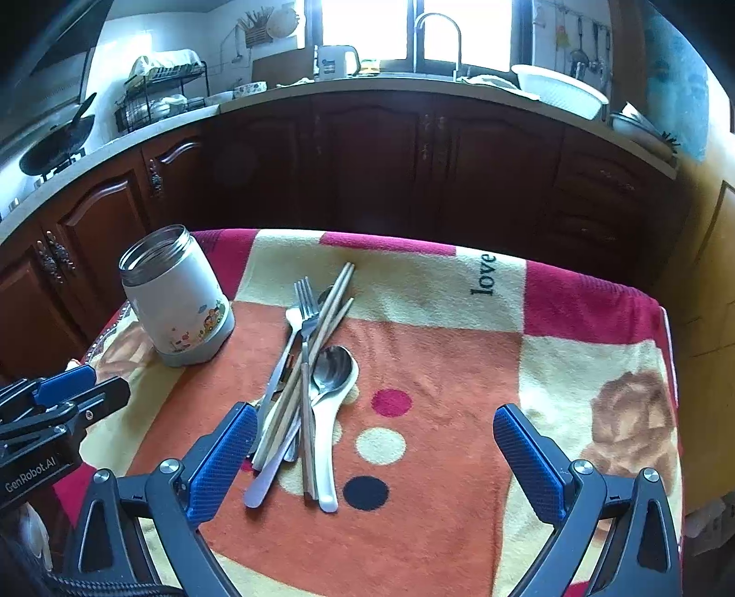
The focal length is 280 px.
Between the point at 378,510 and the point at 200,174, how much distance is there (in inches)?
45.77

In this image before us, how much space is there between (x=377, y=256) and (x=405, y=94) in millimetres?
700

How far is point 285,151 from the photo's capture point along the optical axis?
86.0 centimetres

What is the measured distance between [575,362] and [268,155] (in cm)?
111.0

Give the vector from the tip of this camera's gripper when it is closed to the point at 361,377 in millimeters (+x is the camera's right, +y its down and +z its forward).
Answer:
(-9, 11, 130)

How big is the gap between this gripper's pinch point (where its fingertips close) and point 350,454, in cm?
10.4

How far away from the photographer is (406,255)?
31.1cm

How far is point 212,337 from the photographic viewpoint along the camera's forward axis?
10.44 inches

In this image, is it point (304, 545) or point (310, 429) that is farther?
point (310, 429)

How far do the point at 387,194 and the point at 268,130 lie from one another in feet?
1.672

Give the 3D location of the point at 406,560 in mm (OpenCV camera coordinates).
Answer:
(25, 165, 148)

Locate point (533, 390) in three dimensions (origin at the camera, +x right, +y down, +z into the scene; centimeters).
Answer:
(16.0, 6.3, 24.2)

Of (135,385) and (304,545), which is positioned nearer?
(304,545)

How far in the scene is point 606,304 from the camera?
26.2 cm

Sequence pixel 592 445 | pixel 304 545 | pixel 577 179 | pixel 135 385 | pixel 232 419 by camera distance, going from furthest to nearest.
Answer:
pixel 577 179, pixel 135 385, pixel 592 445, pixel 304 545, pixel 232 419

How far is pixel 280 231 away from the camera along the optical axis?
1.135 feet

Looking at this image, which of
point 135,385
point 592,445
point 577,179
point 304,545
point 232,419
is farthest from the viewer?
point 577,179

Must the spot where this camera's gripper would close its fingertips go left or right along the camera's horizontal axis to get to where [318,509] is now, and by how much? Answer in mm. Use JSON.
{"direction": "left", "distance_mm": 40}

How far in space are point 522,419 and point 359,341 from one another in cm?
20.8

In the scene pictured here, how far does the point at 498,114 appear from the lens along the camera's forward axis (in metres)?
0.600

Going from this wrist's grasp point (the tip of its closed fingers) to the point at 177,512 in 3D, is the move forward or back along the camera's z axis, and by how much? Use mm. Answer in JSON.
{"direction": "back", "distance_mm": 84}

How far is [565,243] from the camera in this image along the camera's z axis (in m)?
0.814

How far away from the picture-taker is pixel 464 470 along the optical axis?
0.195m

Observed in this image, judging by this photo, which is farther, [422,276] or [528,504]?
[422,276]

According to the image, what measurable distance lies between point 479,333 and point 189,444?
1.000 ft

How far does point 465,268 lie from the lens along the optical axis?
0.977ft

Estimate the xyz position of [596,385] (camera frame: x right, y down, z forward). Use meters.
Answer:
(0.246, 0.065, 0.232)
